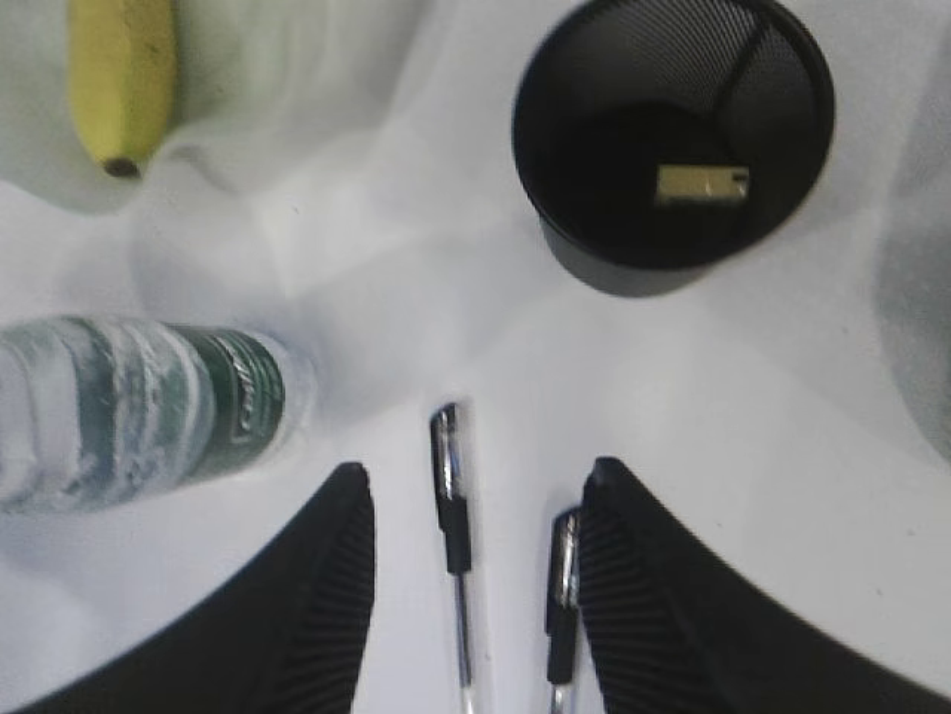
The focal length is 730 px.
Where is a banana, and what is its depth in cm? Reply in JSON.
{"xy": [124, 73], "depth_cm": 28.5}
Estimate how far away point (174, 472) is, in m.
0.223
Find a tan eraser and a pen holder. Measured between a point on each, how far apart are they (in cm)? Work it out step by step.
Tan eraser: at (702, 183), depth ≈ 26.6 cm
Pen holder: at (670, 142), depth ≈ 28.5 cm
Offset in the image plane ≈ 2.1 cm
Depth offset = 28.5 − 26.6 = 1.9 cm
Distance = √(offset in the image plane² + depth offset²) = √(2.1² + 1.9²) = 2.8 cm
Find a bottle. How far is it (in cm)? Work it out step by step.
Pixel: (149, 408)
Edges: (150, 320), (150, 496)
Size in pixels = 496 − 320 = 176 px
Real size ≈ 5.3 cm
Depth = focal length × real size ÷ size in pixels = 730 × 5.3 ÷ 176 = 22.0 cm
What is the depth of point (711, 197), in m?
0.266
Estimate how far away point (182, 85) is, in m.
0.328
